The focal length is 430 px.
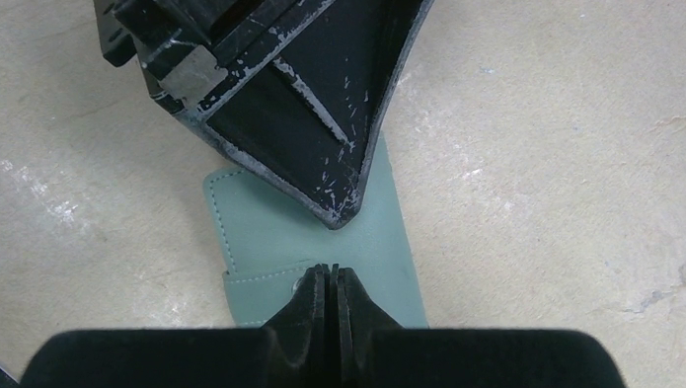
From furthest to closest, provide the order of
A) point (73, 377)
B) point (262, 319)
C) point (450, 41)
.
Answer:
point (450, 41) > point (262, 319) > point (73, 377)

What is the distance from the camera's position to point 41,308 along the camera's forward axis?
0.17 m

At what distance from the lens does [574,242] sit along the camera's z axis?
0.22 meters

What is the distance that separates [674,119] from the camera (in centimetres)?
22.5

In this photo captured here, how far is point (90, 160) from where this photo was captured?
17.0 centimetres

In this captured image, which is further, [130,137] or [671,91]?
[671,91]

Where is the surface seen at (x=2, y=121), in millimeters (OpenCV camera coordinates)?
(-133, -28, 163)

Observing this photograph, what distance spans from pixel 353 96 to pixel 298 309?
2.33 inches

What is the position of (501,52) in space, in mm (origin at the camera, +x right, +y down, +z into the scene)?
(76, -68, 204)

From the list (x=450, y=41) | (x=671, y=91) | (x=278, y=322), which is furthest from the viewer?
(x=671, y=91)

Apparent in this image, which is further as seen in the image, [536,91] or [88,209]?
[536,91]

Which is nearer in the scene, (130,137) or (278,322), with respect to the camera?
(278,322)

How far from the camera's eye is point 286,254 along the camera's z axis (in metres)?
0.17

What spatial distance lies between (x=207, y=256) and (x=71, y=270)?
5.3 cm

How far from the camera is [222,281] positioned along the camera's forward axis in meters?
0.18

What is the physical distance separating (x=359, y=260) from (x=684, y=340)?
0.641 ft

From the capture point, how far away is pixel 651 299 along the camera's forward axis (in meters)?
0.23

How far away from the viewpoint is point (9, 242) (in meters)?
0.17

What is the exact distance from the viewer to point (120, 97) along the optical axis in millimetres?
171

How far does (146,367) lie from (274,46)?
0.219 ft

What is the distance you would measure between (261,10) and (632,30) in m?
0.22

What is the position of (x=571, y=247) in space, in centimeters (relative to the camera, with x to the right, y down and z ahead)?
(11.5, 2.7, 21.6)

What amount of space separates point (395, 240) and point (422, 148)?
0.153 feet
